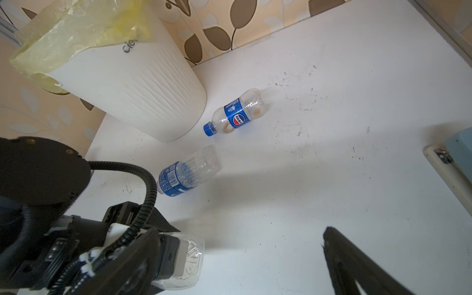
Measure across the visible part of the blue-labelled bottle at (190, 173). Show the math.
Physical span ≈ 5.7 cm
Opposite edges: (183, 160), (196, 185)
Span in the image = √((196 − 183)² + (185 − 160)²) = 28 px
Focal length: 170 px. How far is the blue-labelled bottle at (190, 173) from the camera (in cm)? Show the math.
Depth = focal length × physical span ÷ span in the image = 170 × 5.7 ÷ 28 = 34.6 cm
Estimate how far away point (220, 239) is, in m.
0.311
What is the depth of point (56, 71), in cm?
27.1
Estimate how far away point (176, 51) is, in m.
0.395
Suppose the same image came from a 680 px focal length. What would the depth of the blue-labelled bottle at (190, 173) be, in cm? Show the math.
Depth = focal length × physical span ÷ span in the image = 680 × 5.7 ÷ 28 = 138.4 cm
